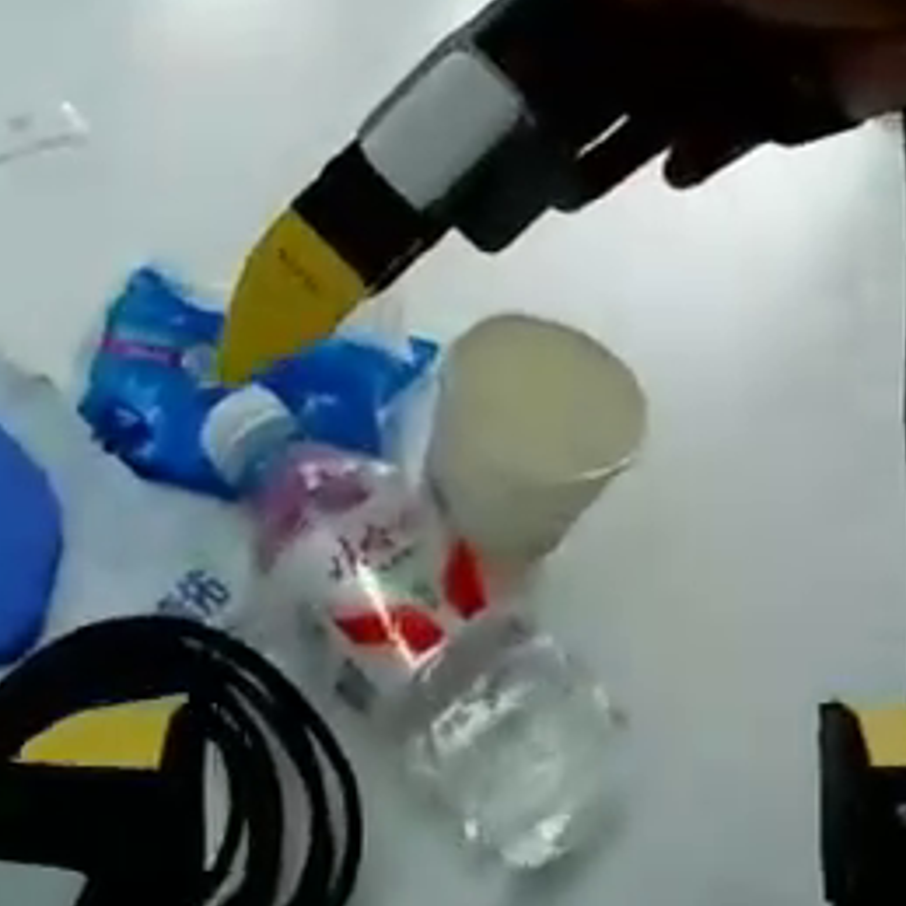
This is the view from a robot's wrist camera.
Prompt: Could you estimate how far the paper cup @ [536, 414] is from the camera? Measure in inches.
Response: Approx. 9.0 in.

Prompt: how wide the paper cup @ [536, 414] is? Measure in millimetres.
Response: Approx. 62 mm.

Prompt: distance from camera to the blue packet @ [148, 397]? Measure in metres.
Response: Approx. 0.250 m.

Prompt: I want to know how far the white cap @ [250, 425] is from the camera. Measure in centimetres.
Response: Approx. 23.9 cm.

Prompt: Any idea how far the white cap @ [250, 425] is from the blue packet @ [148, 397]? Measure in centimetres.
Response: Approx. 5.0 cm.

